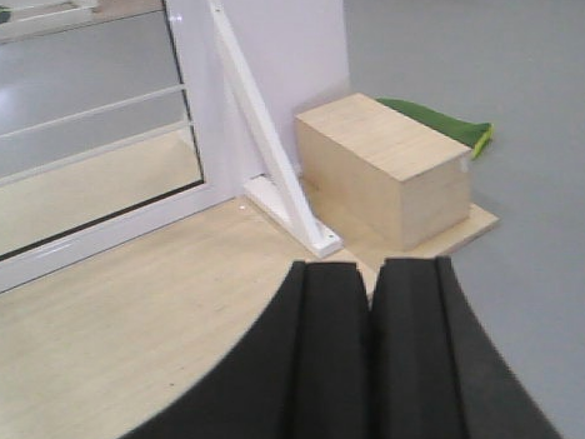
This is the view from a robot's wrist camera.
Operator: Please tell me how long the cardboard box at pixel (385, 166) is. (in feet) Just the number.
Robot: 1.7
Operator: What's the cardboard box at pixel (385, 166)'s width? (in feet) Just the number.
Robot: 1.0
